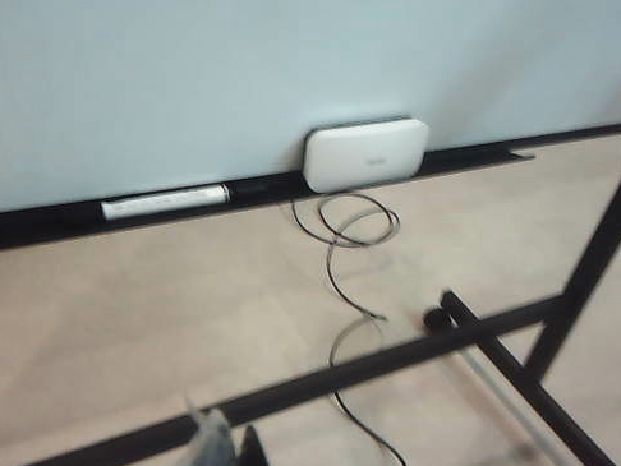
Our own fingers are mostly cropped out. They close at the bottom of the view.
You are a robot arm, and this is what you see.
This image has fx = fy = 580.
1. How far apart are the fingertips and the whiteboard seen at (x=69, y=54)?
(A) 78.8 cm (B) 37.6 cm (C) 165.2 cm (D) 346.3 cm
(B) 37.6 cm
